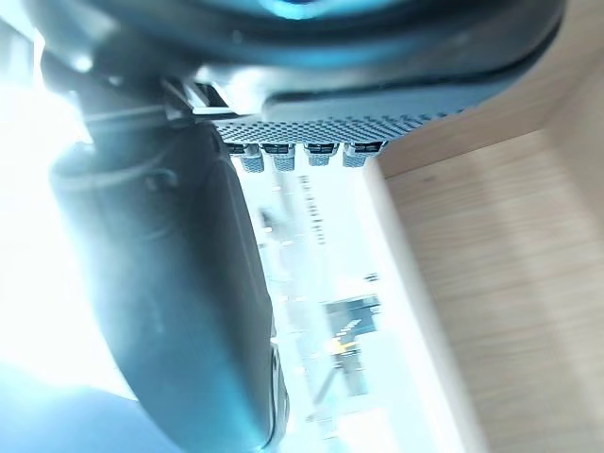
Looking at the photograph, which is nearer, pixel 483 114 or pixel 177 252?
pixel 177 252

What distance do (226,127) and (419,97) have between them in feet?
0.144

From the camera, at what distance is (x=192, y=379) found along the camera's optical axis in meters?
0.061

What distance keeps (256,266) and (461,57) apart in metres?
0.060

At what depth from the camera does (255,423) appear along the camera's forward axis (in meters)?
0.072

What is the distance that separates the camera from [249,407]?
0.070 metres

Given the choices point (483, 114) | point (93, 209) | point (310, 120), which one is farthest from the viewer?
point (483, 114)

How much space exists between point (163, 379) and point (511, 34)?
3.53 inches

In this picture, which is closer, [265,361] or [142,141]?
[142,141]

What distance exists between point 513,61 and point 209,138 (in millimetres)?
57

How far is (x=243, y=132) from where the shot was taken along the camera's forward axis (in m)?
0.074

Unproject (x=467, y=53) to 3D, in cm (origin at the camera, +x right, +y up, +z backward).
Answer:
(2.6, 2.8, -4.6)

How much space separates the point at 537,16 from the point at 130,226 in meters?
0.074

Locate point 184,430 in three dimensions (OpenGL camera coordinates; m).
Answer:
(-0.028, -0.047, -0.066)

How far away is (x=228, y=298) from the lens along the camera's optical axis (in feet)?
0.197

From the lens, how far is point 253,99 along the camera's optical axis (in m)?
0.056

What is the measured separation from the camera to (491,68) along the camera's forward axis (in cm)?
4.9

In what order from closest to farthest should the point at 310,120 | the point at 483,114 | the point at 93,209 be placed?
the point at 93,209 → the point at 310,120 → the point at 483,114

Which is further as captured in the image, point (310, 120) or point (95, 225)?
point (310, 120)

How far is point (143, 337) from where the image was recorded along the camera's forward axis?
0.181 ft

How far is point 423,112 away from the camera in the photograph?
0.063 m

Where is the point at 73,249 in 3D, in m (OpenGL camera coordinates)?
(-0.039, -0.004, -0.047)

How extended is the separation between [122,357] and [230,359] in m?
0.021
